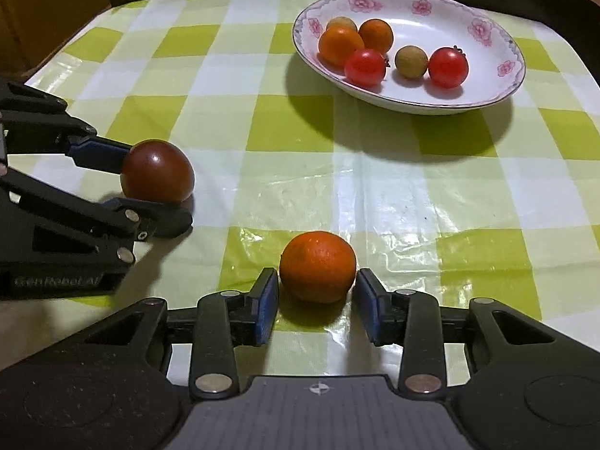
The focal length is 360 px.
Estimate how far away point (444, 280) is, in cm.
16.6
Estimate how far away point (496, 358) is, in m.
0.06
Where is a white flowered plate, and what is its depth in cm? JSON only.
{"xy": [430, 22], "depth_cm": 29.6}
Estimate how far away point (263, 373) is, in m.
0.14
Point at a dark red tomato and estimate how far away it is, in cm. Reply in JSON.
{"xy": [448, 66], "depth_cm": 23.0}
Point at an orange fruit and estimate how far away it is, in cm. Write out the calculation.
Pixel: (317, 266)
Edge pixels: (280, 261), (355, 272)
Size in pixels = √((355 − 280)² + (272 − 261)²) = 76 px
Actual size ≈ 3.0 cm
Depth = focal length × actual size / size in pixels = 360 × 3.0 / 76 = 14.2 cm
